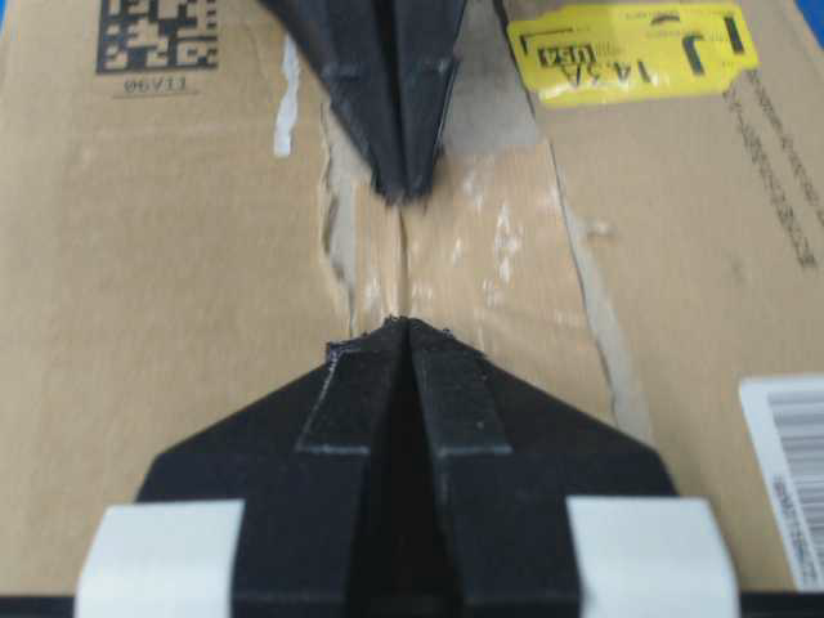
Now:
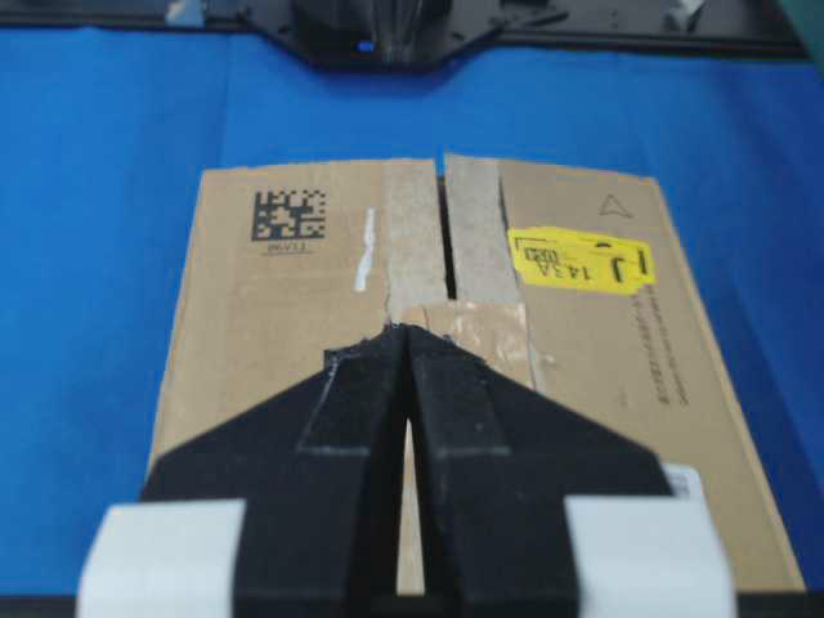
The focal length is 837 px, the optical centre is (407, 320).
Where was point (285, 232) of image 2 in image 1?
[151, 59]
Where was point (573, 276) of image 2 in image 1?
[623, 79]
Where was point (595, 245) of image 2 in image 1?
[652, 21]
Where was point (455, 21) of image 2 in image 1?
out of view
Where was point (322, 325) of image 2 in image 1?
[222, 215]
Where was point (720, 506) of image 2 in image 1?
out of view
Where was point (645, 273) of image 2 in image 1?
[741, 51]
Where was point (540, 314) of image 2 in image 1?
[578, 153]
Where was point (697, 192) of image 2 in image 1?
out of view
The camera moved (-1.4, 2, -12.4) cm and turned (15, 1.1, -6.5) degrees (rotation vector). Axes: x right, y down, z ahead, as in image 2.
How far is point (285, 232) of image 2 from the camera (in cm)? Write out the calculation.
Same point in image 1: (151, 59)
Lens distortion: small
Corrected for the turn = (151, 59) rotated by (-15, -1.1, 6.5) degrees = (164, 258)
Parallax in x = 164 - 285 = -121 px
Pixels from centre = 164 - 407 = -243 px
Depth = (focal length * move right - pixels from centre * move ahead) / parallax = (837 * (-1.4) - (-243) * (-12.4)) / (-121) = (-1171.8 - 3013.2) / (-121) = -4185 / (-121) = 34.6 cm
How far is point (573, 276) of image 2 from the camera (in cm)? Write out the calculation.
Same point in image 1: (623, 79)
Lens distortion: small
Corrected for the turn = (623, 79) rotated by (-15, -1.1, 6.5) degrees = (611, 328)
Parallax in y = 328 - 276 = 52 px
Pixels from centre = 328 - 320 = 8 px
Depth = (focal length * move down - pixels from centre * move ahead) / parallax = (837 * 2 - 8 * (-12.4)) / 52 = (1674 - (-99.2)) / 52 = 1773.2 / 52 = 34.1 cm
